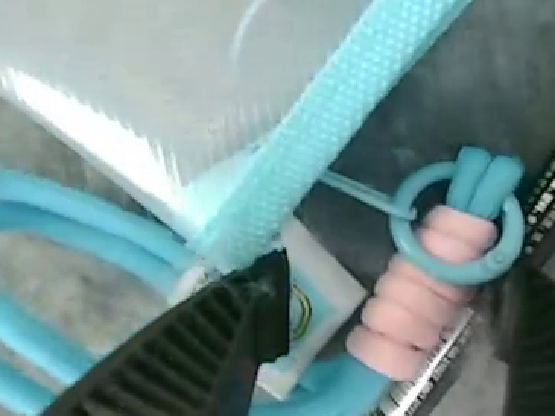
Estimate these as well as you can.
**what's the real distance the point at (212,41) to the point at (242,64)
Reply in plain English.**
roughly 0.3 inches

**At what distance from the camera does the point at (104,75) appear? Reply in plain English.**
I'd estimate 5.2 inches.

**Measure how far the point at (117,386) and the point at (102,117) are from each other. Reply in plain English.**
About 2.2 inches.

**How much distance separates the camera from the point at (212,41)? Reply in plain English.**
The depth is 5.0 inches.

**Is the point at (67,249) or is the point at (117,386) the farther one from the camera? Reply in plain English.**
The point at (67,249), I'd say.

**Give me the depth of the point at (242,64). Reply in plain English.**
5.0 inches.

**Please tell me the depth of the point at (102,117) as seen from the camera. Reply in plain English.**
Roughly 5.3 inches.

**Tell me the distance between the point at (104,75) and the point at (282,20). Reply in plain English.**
I'd say 1.4 inches.

